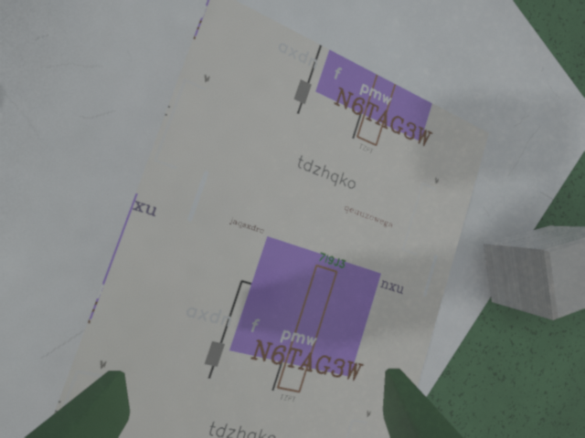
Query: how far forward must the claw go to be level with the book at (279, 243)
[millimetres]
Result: 56 mm
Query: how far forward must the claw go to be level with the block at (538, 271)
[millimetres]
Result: 83 mm
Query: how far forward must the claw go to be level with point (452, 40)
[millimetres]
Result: 135 mm
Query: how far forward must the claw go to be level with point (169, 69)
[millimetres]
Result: 86 mm
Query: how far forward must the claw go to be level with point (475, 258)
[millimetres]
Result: 113 mm
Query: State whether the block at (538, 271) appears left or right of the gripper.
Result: right
